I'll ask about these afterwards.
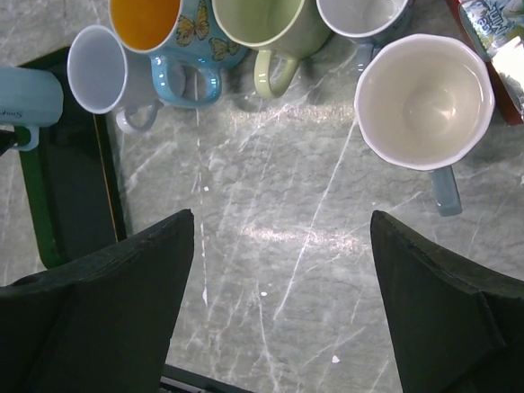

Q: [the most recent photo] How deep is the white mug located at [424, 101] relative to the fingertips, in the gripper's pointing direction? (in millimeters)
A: 173 millimeters
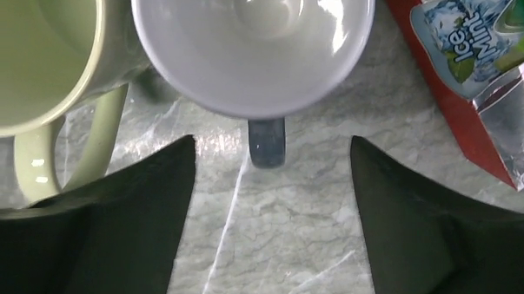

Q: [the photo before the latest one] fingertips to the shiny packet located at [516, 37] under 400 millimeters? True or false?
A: true
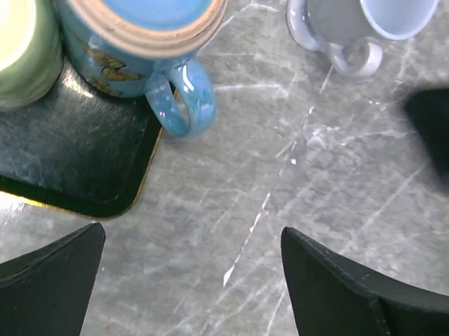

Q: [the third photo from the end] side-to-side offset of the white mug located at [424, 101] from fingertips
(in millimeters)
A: right: 121 millimeters
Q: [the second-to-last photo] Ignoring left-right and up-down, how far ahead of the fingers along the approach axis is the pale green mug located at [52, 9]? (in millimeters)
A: 67 millimeters
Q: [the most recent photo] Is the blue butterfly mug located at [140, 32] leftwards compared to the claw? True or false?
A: true
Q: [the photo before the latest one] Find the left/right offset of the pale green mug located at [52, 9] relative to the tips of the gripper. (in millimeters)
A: left: 116 millimeters
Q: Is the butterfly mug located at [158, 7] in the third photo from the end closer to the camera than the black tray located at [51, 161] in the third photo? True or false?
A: false
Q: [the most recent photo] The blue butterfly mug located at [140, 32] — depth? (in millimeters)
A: 142 millimeters
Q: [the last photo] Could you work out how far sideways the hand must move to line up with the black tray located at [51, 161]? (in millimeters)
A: left: 115 millimeters
